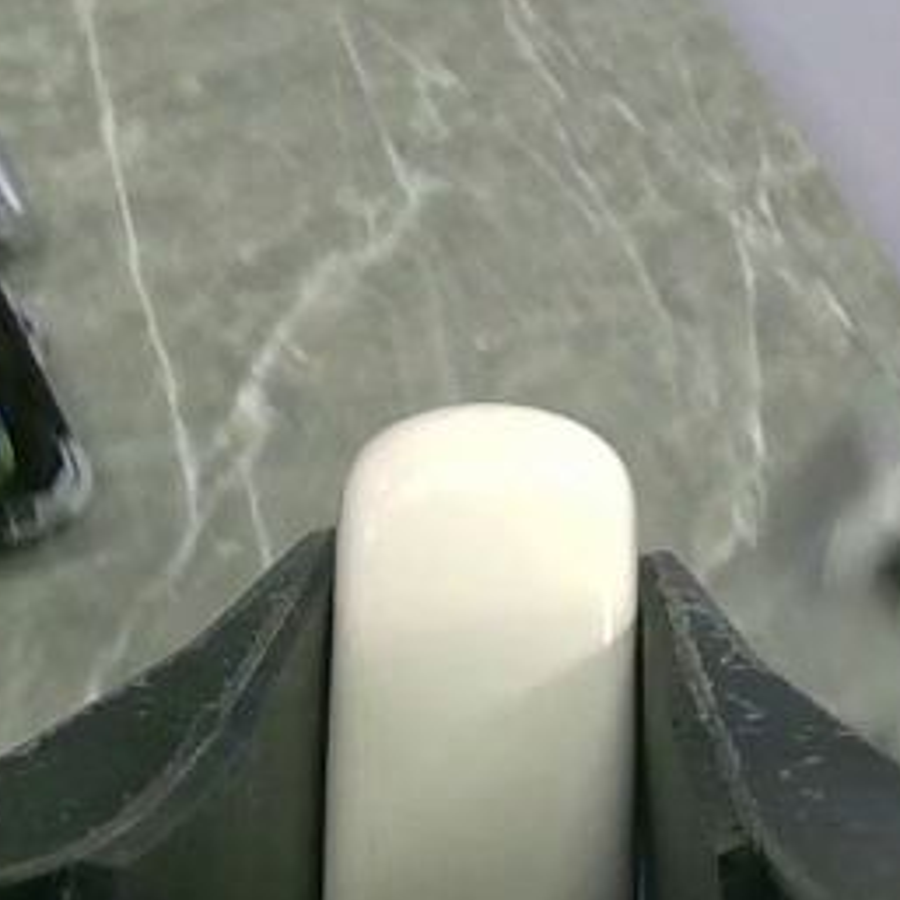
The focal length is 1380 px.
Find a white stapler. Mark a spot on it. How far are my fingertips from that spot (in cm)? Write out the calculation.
Where the fingertips would meet: pixel (501, 578), depth ~ 14.9 cm
White stapler: pixel (481, 859), depth ~ 11.6 cm
Forward = object depth - fingertip depth = 11.6 - 14.9 = -3.3 cm
Right of the fingertips ~ 0.0 cm
Down from the fingertips ~ 2.0 cm
Total distance = sqrt(forward**2 + right**2 + down**2) = sqrt((-3.3)**2 + 0.0**2 + 2.0**2) = 3.9 cm
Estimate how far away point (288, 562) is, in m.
0.136
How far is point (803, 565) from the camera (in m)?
0.205
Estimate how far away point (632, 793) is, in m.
0.122
